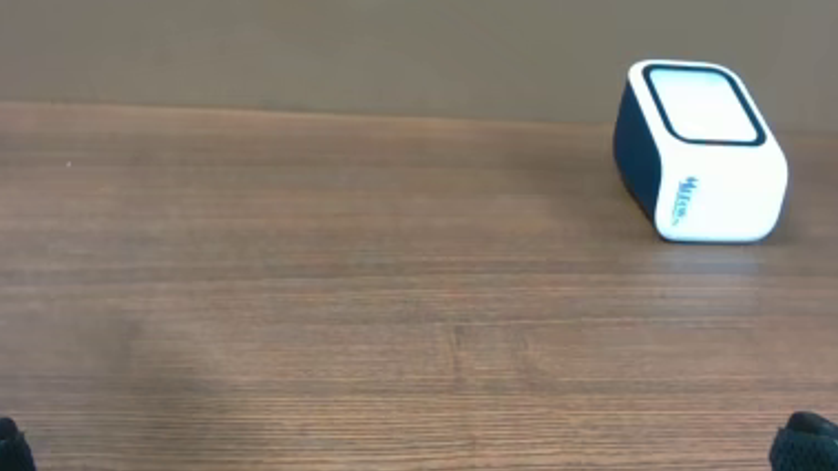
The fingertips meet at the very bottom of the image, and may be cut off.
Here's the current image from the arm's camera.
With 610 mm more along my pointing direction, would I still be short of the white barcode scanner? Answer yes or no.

no

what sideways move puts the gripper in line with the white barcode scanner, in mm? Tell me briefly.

Estimate: 187 mm right.

